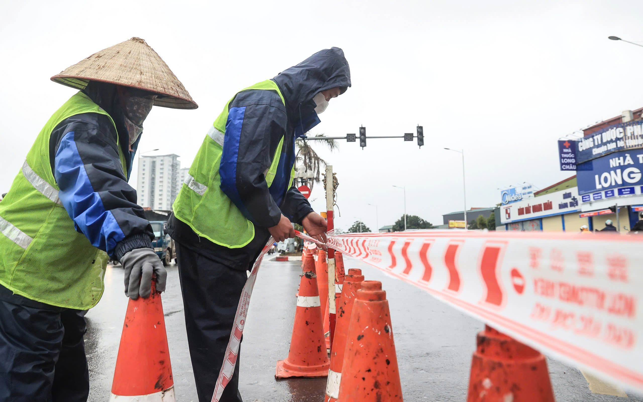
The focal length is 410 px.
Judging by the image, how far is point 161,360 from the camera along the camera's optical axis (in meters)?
1.75

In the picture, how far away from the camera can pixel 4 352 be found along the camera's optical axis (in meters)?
1.77

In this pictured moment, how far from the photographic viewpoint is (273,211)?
226 cm

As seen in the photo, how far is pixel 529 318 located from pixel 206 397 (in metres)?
1.96

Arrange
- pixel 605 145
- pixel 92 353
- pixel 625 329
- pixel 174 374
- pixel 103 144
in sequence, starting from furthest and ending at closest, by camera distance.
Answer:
pixel 605 145 > pixel 92 353 > pixel 174 374 > pixel 103 144 > pixel 625 329

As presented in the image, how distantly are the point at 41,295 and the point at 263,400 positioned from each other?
1879 mm

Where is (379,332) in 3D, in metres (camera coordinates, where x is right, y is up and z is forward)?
(0.22, -0.49, 1.52)

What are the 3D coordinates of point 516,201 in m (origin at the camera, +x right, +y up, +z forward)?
(22.01, -0.07, 45.91)

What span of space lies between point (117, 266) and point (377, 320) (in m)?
19.9

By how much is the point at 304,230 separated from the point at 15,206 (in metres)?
2.03

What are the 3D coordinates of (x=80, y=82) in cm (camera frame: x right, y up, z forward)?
(-132, 65, 222)

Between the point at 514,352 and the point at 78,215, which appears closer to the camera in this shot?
the point at 514,352

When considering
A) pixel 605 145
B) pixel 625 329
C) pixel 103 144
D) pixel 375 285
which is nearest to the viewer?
pixel 625 329

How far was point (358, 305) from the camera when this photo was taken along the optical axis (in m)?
1.55

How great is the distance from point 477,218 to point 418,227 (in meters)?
11.7

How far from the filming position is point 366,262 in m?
2.19

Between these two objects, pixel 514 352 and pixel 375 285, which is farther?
pixel 375 285

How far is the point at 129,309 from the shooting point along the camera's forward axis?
5.74ft

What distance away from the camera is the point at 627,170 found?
25.5 m

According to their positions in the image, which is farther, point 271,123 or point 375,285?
point 271,123

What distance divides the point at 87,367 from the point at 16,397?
0.68m

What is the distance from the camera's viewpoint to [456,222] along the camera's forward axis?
4412cm

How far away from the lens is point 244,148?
216 centimetres
